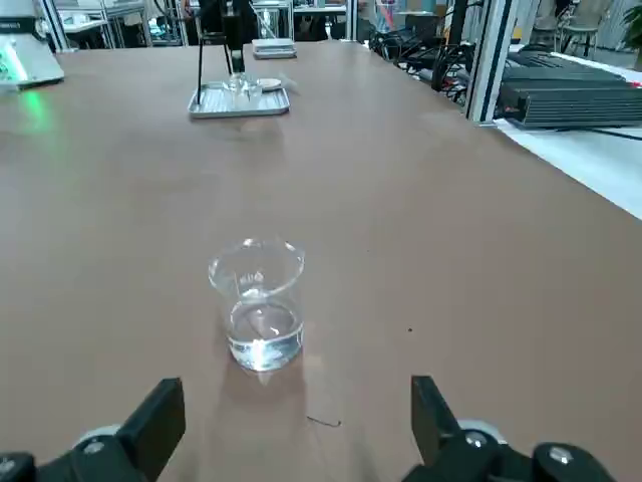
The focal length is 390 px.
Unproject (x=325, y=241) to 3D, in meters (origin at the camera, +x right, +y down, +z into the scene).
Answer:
(0.003, -0.001, 0.390)

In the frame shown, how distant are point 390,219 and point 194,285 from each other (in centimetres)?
21.7

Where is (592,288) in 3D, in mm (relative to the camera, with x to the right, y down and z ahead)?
(231, 39, 329)

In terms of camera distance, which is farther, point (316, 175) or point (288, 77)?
point (288, 77)

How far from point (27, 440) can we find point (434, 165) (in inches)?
20.22

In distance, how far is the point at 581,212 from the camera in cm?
44.0

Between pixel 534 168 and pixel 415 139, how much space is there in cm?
18.5

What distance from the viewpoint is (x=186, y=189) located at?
491 millimetres

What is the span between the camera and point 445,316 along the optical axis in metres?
0.302

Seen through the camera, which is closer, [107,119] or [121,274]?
[121,274]

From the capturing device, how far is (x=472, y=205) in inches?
17.84

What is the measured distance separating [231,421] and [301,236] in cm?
20.5

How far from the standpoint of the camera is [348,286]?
0.334 meters

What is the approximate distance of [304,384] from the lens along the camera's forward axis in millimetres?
253

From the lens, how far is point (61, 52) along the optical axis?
146.1 centimetres

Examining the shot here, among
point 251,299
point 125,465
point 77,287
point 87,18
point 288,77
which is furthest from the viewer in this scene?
point 87,18

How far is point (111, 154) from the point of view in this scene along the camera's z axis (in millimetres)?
590

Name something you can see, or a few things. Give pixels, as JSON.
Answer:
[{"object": "beaker", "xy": [258, 300]}]
